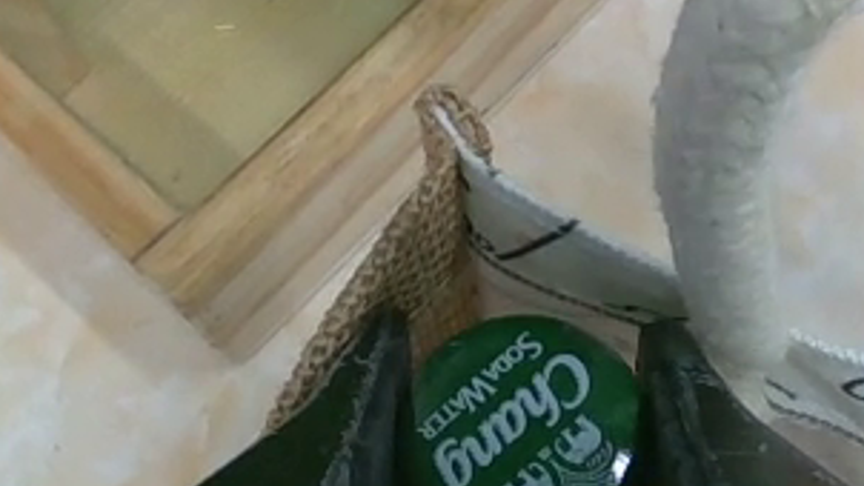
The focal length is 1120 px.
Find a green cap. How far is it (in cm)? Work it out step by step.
Pixel: (522, 447)
Opposite edges: (401, 443), (636, 443)
Size in the image = 636 - 401 = 235 px
True size ~ 2.2 cm
Depth = focal length * true size / size in the image = 1120 * 2.2 / 235 = 10.5 cm
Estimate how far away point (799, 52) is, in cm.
7.5
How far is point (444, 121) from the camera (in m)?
0.15
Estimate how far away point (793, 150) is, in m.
0.31
